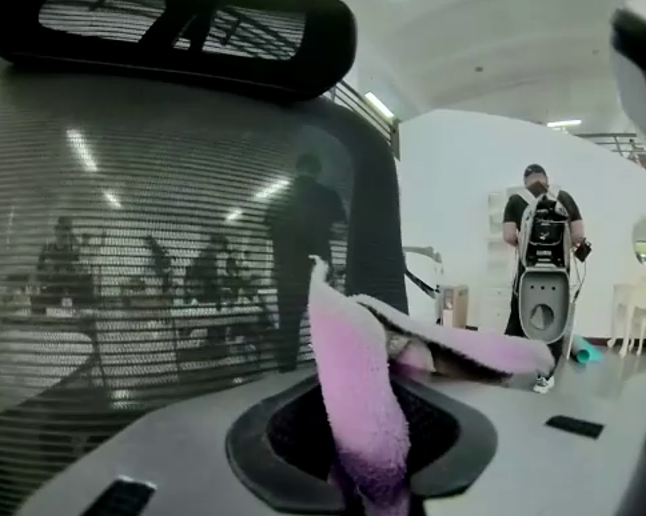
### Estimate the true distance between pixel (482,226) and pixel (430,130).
1.71 m or so.

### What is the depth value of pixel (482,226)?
Somewhere near 1.84 m.

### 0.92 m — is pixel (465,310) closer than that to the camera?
no

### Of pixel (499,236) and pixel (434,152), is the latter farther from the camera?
yes

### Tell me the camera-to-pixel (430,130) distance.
2.46 m.

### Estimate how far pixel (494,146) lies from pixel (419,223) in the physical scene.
They're about 1.42 m apart.

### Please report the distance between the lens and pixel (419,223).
Around 2.51 m.

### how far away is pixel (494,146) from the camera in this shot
Pixel (494,146) sits about 1.76 m away.

